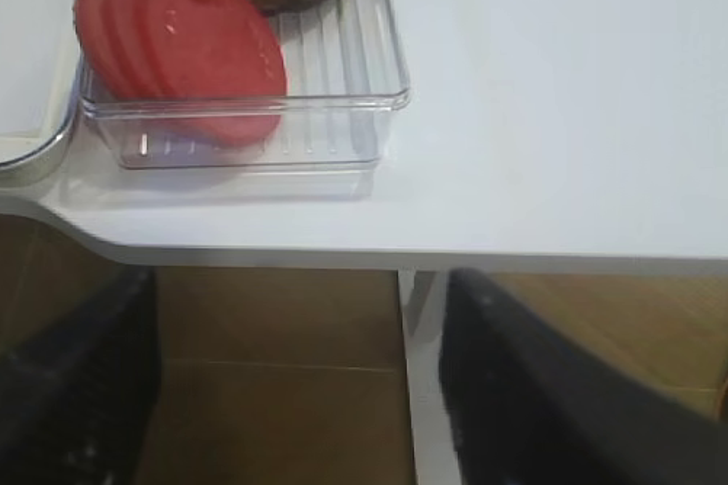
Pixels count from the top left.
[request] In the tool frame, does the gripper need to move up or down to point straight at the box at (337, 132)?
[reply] Down.
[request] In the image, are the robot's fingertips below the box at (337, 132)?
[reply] Yes.
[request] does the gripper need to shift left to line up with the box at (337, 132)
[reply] No.
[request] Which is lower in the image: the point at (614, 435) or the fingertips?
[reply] The point at (614, 435).
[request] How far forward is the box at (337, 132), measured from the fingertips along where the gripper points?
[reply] 216 millimetres.
